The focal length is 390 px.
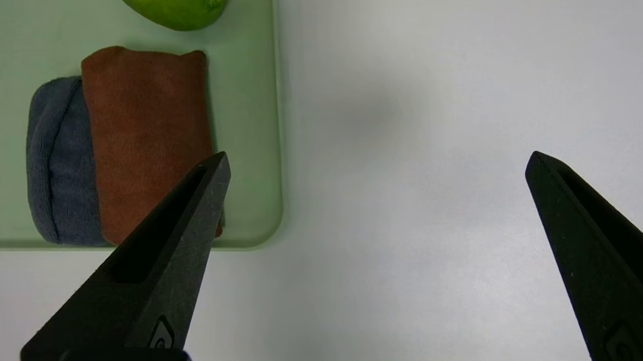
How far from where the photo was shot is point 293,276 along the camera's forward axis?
30.3 centimetres

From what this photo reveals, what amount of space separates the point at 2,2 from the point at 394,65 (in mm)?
336

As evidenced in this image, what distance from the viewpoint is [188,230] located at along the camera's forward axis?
9.7cm

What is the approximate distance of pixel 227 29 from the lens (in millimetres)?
307

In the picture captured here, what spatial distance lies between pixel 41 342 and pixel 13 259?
36.0 centimetres

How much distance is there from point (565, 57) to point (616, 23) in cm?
4.0

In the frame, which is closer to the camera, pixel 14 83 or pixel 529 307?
pixel 529 307

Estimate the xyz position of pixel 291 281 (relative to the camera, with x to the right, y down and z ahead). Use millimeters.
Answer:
(-23, 78, 303)

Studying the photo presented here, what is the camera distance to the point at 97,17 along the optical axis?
1.076ft

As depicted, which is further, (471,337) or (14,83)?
(14,83)

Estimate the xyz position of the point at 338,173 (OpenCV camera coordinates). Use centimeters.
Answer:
(1.4, -0.5, 29.5)

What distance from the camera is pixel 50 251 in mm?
344

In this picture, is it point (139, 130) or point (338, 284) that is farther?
point (338, 284)

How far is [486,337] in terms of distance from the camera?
0.28 metres

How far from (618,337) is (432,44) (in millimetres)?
244

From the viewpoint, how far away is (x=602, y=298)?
83 mm

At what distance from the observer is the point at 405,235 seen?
0.941 ft

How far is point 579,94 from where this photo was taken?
26.3 cm

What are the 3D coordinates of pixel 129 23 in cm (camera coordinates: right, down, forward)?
(-15.3, -12.6, 32.2)

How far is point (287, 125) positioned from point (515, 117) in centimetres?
16.6

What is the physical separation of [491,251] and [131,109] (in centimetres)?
26.7
